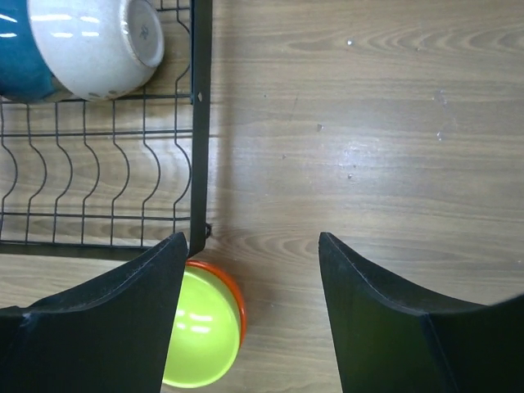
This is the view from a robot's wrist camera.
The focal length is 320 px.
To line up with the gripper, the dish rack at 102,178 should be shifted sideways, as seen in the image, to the right.
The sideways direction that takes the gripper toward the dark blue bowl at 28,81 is left.
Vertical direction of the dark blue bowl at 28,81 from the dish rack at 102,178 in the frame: up
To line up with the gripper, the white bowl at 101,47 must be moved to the right in this image.
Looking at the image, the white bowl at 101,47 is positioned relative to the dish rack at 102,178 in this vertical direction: up.
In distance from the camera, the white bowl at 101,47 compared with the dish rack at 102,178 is closer.
